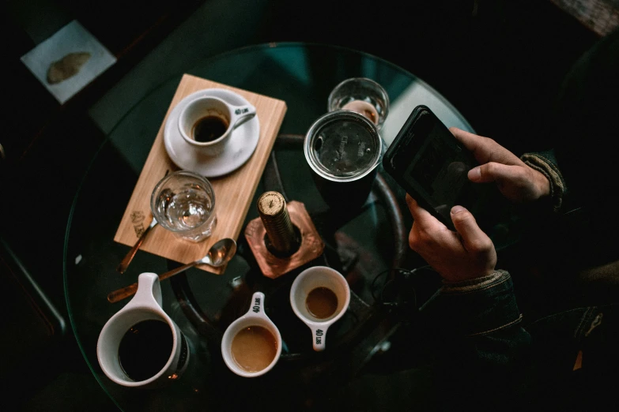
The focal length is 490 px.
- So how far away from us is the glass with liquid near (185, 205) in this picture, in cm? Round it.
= 64
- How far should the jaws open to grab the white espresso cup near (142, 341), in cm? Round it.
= 10
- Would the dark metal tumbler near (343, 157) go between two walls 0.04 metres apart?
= Nope.
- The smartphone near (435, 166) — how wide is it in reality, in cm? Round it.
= 8
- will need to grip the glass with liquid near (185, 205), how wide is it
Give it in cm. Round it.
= 8
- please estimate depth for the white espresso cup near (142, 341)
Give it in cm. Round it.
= 55
